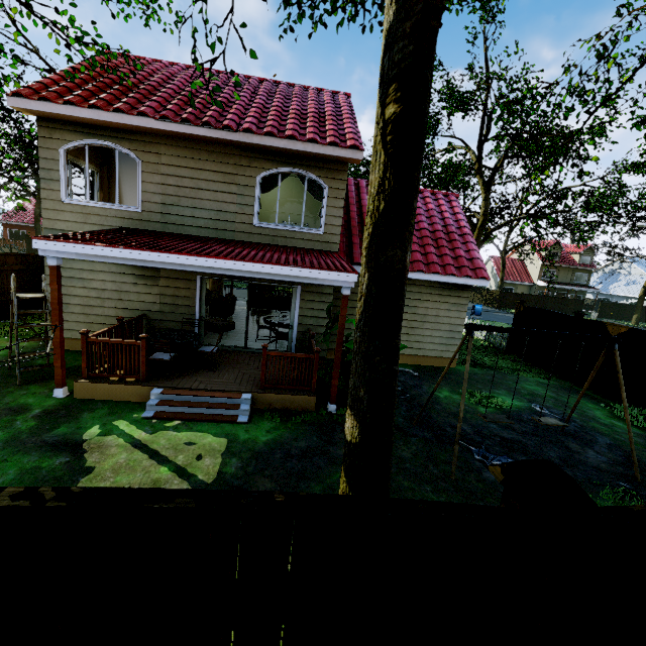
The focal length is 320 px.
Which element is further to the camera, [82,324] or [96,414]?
[82,324]

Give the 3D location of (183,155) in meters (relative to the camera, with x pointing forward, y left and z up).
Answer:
(8.62, 3.73, 4.46)

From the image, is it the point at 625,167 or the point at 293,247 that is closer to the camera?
the point at 293,247

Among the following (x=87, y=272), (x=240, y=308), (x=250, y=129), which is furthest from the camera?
(x=240, y=308)

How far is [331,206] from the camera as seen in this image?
927 centimetres

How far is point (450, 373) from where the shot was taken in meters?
11.1

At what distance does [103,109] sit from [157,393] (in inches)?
275

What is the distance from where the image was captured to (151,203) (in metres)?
8.79

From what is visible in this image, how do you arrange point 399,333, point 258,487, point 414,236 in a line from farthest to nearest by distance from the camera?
point 414,236
point 258,487
point 399,333

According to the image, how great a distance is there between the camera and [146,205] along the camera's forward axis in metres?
8.78

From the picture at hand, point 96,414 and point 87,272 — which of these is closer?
point 96,414

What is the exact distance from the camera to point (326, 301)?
980 centimetres

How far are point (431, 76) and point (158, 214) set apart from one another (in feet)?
27.9

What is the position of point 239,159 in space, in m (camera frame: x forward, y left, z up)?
(8.79, 2.27, 4.44)

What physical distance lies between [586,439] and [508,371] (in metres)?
4.84

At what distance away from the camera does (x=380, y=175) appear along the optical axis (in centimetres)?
240

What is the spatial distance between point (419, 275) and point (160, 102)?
880cm

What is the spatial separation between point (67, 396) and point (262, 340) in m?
5.62

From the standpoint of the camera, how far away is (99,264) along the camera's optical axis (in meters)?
8.97

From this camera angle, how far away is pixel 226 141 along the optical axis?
27.7 feet

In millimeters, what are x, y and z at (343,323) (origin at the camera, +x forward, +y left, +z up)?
(6961, -446, -11)

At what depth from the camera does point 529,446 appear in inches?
266

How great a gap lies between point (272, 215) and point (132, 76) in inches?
217
